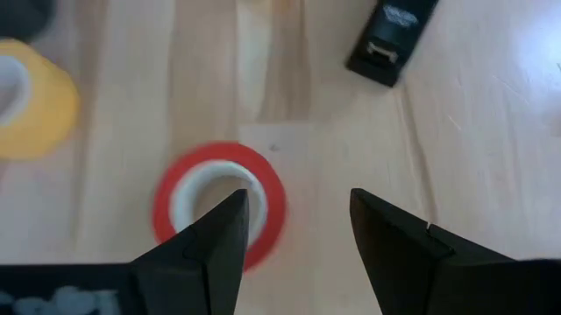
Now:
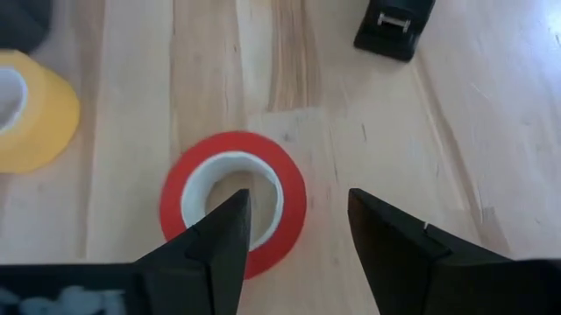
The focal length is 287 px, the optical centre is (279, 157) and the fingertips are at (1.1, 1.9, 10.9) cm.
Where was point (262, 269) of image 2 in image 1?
[245, 270]
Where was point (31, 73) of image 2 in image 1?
[32, 63]
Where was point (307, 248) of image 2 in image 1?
[288, 251]
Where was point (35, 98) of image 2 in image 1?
[36, 88]
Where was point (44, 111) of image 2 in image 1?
[43, 103]
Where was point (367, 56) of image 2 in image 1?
[356, 77]
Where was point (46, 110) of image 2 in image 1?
[45, 102]
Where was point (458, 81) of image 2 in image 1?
[436, 110]
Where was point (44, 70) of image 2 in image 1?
[44, 60]
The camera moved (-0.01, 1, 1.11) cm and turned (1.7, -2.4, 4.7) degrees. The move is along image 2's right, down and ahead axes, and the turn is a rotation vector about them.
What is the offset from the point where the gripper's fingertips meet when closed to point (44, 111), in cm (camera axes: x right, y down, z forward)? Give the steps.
Same point in image 1: (43, 103)
Lens distortion: small
With the camera's turn undone = (43, 103) rotated by (-1.7, 2.4, -4.7) degrees = (60, 132)
Disparity in y = 132 - 111 = 21 px
Pixels from centre = 132 - 157 = -25 px
Depth = (focal length × move down - pixels from centre × move ahead) / disparity = (287 × 1 - (-25) × 1.11) / 21 = (287 - (-27.75)) / 21 = 314.75 / 21 = 15.0 cm
Right of the camera ≈ -12.5 cm
Down from the camera ≈ -2.4 cm
Offset = (right, down, depth) - fingertips = (-12.5, -2.4, 15.0) - (1.1, 1.9, 10.9) = (-13.6, -4.3, 4.1) cm
Is that point where the fingertips would close? no
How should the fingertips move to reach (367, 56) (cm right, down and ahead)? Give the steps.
Same point in image 1: (356, 77)
Lens distortion: small
With the camera's turn undone = (356, 77) rotated by (-1.7, 2.4, -4.7) degrees = (362, 79)
Disparity in y = 79 - 56 = 23 px
Pixels from centre = 79 - 157 = -78 px
Depth = (focal length × move down - pixels from centre × move ahead) / disparity = (287 × 1 - (-78) × 1.11) / 23 = (287 - (-86.58)) / 23 = 373.58 / 23 = 16.2 cm
Right of the camera = (x - centre x) × depth / focal length = (367 - 279) × 16.2 / 287 = 5.0 cm
Down from the camera = (y - centre y) × depth / focal length = (56 - 157) × 16.2 / 287 = -5.7 cm
Offset = (right, down, depth) - fingertips = (5.0, -5.7, 16.2) - (1.1, 1.9, 10.9) = (3.9, -7.6, 5.3) cm
Is that point where the fingertips would close? no
